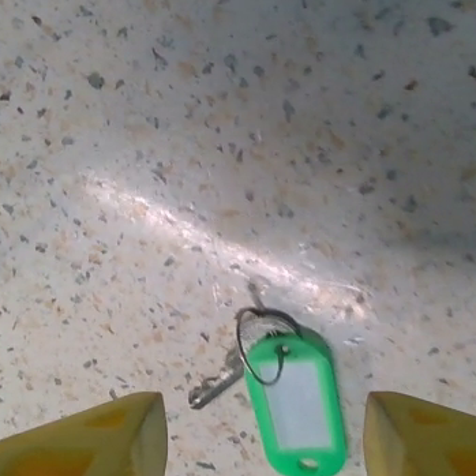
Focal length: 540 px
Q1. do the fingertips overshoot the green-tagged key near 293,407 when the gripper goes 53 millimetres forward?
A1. Yes.

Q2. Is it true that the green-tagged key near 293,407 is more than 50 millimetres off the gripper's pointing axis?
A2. No.

